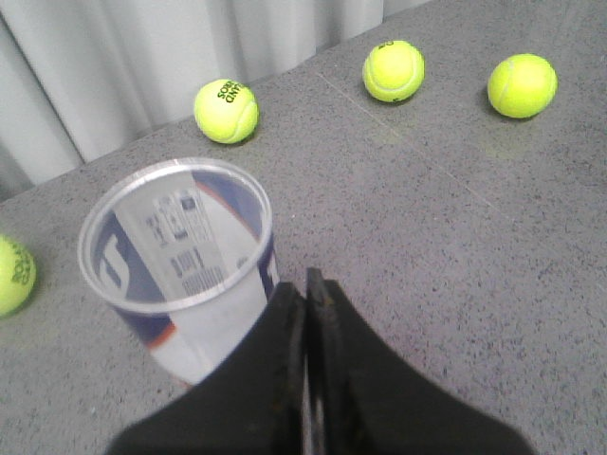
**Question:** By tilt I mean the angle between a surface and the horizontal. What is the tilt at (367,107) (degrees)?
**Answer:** 0 degrees.

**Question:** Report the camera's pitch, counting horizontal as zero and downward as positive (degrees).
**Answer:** 55 degrees.

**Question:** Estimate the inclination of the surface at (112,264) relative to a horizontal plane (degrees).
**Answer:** 80 degrees.

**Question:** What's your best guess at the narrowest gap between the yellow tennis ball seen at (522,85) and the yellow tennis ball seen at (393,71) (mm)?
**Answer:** 67 mm.

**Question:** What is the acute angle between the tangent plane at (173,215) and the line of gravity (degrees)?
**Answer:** 7 degrees.

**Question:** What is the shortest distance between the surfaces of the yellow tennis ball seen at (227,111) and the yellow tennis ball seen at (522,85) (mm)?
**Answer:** 246 mm.

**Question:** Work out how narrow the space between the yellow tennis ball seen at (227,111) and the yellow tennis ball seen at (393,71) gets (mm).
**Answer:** 126 mm.

